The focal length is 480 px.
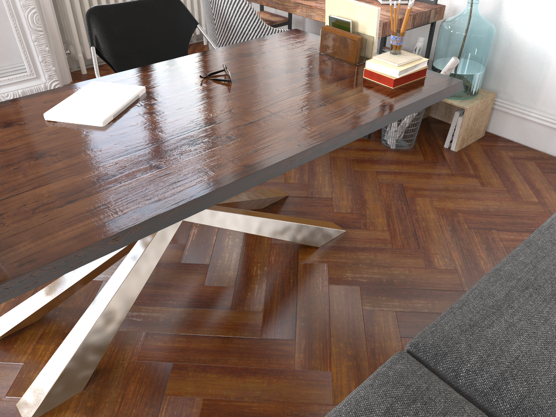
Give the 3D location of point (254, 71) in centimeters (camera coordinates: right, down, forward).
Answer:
(-10, -62, 204)

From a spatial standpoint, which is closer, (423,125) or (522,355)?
(522,355)

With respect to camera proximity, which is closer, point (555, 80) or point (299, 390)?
point (299, 390)

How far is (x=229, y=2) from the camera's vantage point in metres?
2.84

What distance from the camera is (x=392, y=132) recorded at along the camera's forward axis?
298 centimetres

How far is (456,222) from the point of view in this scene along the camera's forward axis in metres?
2.45

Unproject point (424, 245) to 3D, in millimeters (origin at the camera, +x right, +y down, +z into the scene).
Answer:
(702, 125, 2300)

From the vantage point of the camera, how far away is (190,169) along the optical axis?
139 cm

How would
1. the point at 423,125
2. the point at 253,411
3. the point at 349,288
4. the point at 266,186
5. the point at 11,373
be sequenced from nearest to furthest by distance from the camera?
the point at 253,411 → the point at 11,373 → the point at 349,288 → the point at 266,186 → the point at 423,125

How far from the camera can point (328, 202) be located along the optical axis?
2.58 meters

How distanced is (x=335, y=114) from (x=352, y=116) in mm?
58

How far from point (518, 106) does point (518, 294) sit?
1.99m

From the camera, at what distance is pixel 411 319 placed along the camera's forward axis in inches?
75.8

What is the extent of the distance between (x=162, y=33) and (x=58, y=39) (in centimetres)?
152

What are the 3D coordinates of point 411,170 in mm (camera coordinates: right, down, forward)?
(793, -286, 2853)

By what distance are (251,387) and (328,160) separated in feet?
5.36

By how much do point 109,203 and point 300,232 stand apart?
1.12 meters

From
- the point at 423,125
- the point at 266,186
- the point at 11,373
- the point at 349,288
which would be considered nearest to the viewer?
the point at 11,373

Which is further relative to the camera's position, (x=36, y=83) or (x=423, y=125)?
(x=36, y=83)

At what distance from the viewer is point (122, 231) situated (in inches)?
45.7

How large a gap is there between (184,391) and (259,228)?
745mm

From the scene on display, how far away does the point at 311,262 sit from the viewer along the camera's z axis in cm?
219

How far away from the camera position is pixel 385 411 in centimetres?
119
